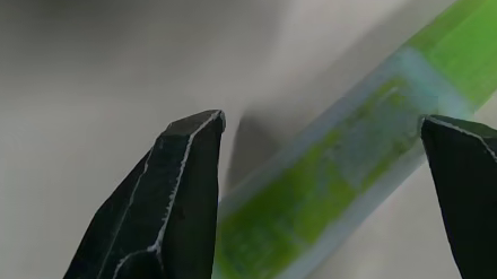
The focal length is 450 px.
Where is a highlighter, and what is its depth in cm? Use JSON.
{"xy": [384, 146], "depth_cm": 10.9}
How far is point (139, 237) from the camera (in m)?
0.060
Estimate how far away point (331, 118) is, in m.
0.115
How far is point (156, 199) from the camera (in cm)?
6.5
